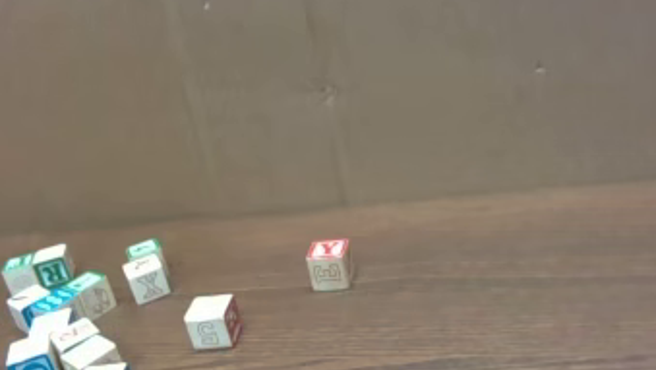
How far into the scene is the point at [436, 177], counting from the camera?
approximately 0.626 metres
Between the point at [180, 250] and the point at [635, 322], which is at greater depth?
the point at [180, 250]
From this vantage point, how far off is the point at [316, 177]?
approximately 0.655 metres
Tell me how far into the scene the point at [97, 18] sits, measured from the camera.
approximately 0.643 metres
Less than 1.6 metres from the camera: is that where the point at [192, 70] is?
yes
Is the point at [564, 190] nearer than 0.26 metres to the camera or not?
no
